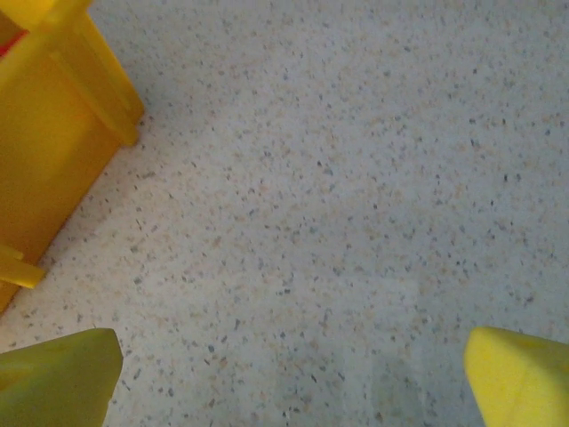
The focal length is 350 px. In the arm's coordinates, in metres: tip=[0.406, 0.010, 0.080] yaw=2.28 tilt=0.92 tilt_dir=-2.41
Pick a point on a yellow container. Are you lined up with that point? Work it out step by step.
Yellow container: at (72, 107)
Spot straight below the gripper: (296, 363)
Offset right in the image ≈ -0.100 m
Offset up in the image ≈ 0.107 m
Image right, in the arm's axes = (cos(yaw), sin(yaw)) = (cos(2.28), sin(2.28)) = (-0.651, 0.759)
Image up, in the arm's axes = (-sin(yaw), cos(yaw)) = (-0.759, -0.651)
Move = offset right × image right + offset up × image up = -0.100 × (-0.651, 0.759) + 0.107 × (-0.759, -0.651) = (-0.016, -0.146) m
Goal = tip + move = (0.406, 0.010) + (-0.016, -0.146) = (0.390, -0.136) m
Length of the move = √((-0.016)² + (-0.146)²) = 0.147 m
Lined up (within 0.02 m)? 0.147 ≥ 0.02, so no
